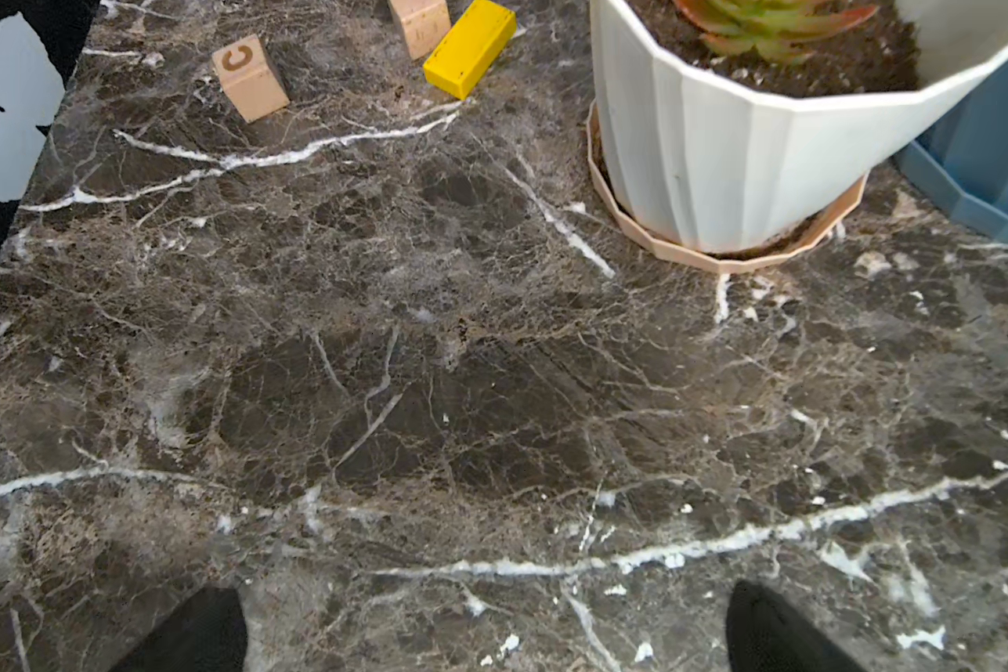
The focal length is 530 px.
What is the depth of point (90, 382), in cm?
28.4
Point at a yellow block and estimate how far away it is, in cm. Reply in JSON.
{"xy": [467, 52], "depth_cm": 31.0}
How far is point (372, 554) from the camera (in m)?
0.238
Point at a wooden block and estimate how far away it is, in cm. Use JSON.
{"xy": [420, 9], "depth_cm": 30.6}
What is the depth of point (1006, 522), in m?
0.214
